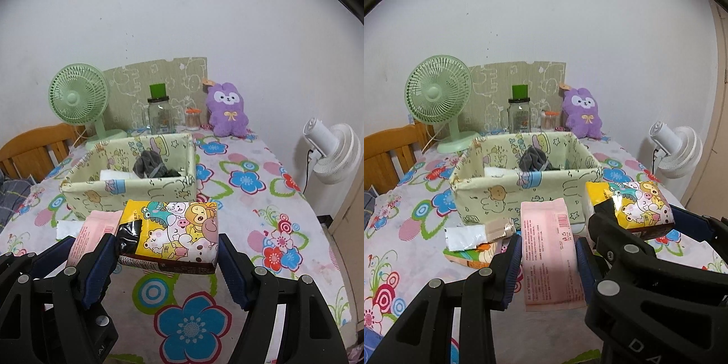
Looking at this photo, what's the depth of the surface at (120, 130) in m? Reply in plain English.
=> The camera sees the surface at (120, 130) at a depth of 0.656 m.
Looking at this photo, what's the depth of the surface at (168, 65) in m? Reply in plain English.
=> The camera sees the surface at (168, 65) at a depth of 0.556 m.
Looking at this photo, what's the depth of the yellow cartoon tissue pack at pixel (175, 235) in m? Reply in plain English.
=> The camera sees the yellow cartoon tissue pack at pixel (175, 235) at a depth of 0.108 m.
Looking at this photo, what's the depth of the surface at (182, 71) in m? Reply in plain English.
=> The camera sees the surface at (182, 71) at a depth of 0.569 m.
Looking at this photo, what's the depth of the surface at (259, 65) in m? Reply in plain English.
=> The camera sees the surface at (259, 65) at a depth of 0.530 m.
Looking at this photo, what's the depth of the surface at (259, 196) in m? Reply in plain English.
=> The camera sees the surface at (259, 196) at a depth of 0.310 m.
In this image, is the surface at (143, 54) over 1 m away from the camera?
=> no
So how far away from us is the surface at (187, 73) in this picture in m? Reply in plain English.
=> The surface at (187, 73) is at a depth of 0.574 m.
